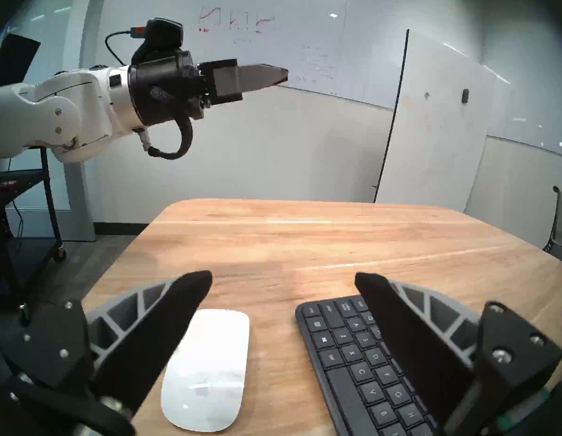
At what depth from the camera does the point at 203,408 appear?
0.134 m

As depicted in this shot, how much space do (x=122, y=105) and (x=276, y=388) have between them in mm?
306

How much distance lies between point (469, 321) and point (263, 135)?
1.830 m

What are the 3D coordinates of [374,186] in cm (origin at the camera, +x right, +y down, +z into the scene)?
(91.0, -30.9, 216.1)

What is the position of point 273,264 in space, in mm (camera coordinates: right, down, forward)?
(-11, 66, 324)

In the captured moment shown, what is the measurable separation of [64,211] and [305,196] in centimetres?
192.6

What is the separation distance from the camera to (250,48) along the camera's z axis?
1.489 metres

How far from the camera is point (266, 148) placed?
179.1cm

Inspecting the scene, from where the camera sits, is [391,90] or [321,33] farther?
[391,90]

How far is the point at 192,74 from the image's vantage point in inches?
8.52

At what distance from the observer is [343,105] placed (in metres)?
1.800

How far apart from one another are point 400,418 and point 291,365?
9.3cm

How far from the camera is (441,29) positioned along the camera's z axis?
1.711 metres

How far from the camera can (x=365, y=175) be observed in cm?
209.6

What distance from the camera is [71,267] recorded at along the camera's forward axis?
1255 mm

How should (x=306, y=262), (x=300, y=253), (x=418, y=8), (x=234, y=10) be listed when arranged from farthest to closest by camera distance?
1. (x=418, y=8)
2. (x=234, y=10)
3. (x=300, y=253)
4. (x=306, y=262)

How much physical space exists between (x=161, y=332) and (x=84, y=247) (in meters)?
2.000

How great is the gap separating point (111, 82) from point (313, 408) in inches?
13.90

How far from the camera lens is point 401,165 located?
1840 mm

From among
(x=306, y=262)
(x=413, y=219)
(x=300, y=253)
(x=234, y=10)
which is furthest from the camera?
(x=234, y=10)

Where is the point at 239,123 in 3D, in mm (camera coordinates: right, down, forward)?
(-318, -714, 1670)

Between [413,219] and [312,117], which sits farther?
[312,117]

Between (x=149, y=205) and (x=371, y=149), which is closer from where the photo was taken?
(x=149, y=205)
